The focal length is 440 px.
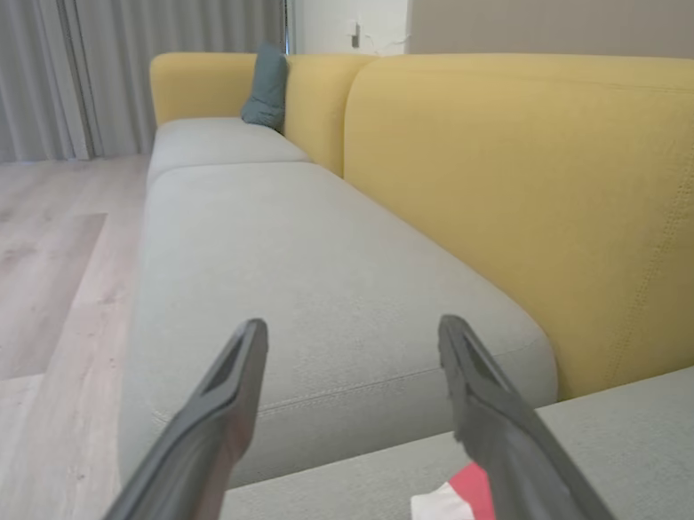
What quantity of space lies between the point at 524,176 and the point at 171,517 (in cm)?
71.6

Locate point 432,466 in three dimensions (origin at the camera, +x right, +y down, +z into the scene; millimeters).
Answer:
(71, 171, 346)

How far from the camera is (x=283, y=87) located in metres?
2.13

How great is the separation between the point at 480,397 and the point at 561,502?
0.90 inches

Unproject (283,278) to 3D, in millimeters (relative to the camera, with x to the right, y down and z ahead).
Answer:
(-93, 27, 643)

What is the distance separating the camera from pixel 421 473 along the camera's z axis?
1.105 feet

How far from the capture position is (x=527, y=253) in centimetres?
69.1

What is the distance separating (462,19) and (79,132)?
2.75m

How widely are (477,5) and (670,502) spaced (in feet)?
4.37

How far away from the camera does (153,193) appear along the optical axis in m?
1.16

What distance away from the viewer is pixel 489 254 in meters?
0.78

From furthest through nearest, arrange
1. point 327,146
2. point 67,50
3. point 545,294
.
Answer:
1. point 67,50
2. point 327,146
3. point 545,294

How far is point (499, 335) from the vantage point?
22.30 inches

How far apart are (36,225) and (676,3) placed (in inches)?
87.60

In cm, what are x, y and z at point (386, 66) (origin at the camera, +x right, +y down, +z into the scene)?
(10.9, -52.2, 121.3)

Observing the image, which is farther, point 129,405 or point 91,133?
point 91,133

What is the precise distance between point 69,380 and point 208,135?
120.1 centimetres

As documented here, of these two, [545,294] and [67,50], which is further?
[67,50]

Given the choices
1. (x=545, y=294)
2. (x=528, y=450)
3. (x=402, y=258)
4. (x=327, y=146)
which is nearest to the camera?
(x=528, y=450)

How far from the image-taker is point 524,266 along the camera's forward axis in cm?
69.6

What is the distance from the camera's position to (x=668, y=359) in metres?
0.57

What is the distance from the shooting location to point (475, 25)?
1.28m

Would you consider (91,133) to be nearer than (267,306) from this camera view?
No
